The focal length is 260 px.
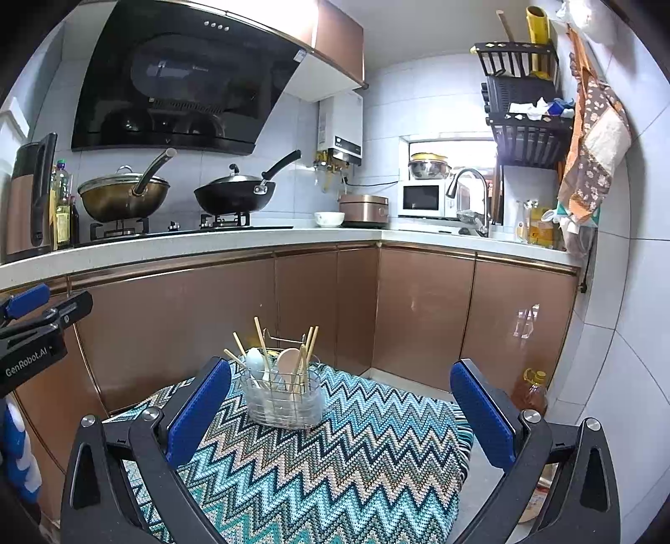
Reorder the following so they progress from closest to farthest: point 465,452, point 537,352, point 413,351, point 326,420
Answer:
point 465,452
point 326,420
point 537,352
point 413,351

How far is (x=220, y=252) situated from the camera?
59.0 centimetres

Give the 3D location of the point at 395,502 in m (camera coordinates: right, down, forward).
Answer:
(0.076, 0.305, 0.260)

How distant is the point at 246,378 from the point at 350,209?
4.451ft

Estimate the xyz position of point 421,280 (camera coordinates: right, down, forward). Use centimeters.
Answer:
(35.4, -2.1, 110.1)

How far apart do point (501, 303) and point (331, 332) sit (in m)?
0.70

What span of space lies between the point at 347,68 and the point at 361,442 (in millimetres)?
1549

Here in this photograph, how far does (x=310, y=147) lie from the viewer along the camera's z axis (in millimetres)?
1478

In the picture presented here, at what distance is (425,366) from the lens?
3.779 feet

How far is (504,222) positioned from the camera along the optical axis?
1274mm

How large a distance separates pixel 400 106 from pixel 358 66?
0.57m

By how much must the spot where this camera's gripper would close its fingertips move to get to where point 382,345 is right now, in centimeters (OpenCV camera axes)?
(21.1, 27.3, 115.8)

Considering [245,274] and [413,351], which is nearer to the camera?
[245,274]

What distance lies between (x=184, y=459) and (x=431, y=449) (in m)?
0.43

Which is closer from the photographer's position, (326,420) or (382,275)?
(326,420)

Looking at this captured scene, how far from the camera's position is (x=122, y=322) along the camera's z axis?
1.322ft

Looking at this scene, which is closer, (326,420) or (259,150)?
(326,420)

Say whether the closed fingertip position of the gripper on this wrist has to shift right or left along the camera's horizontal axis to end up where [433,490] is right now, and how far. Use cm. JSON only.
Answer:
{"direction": "right", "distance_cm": 13.5}

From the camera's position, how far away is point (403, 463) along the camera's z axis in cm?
33.8

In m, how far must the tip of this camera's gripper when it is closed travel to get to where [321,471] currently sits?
0.32

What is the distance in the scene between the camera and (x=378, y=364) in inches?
52.14

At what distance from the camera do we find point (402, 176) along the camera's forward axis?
1633mm

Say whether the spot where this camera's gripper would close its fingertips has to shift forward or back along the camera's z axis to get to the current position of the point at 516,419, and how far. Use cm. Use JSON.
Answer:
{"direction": "back", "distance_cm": 6.3}

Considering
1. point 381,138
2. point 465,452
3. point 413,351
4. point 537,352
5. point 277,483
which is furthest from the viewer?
point 381,138

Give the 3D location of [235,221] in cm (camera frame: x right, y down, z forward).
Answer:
(-39.5, -23.7, 89.8)

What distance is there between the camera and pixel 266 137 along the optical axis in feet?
4.00

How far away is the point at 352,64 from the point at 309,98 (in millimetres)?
388
